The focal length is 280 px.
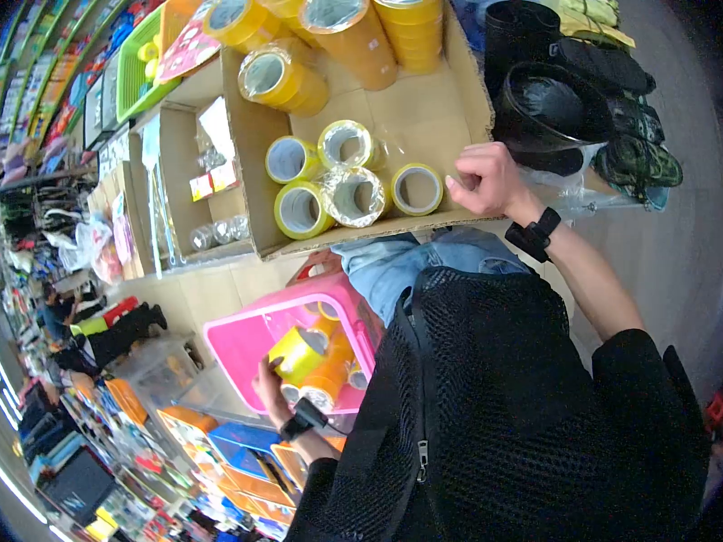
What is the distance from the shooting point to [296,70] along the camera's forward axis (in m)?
0.36

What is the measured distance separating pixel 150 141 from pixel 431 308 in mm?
874

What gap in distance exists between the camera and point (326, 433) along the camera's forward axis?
458 millimetres

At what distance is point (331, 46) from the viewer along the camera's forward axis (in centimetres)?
31.6

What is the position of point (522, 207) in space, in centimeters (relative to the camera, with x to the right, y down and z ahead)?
(18.9, -7.4, 28.3)

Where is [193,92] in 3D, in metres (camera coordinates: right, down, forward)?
(-0.387, -0.420, 0.465)

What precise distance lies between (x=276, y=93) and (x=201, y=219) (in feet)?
1.28

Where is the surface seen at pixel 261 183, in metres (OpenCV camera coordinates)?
(-0.173, -0.153, 0.449)

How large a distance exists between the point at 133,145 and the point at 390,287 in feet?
2.78

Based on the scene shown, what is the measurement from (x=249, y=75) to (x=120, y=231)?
0.63 meters

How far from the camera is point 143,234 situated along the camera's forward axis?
0.65 m

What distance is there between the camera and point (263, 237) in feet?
1.46

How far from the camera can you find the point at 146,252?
665 millimetres

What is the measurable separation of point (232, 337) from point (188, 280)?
1.11 m

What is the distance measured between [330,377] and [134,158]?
919mm

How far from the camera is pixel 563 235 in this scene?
0.26 metres

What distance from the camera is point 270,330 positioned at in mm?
1045

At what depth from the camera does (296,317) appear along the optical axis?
3.233 feet
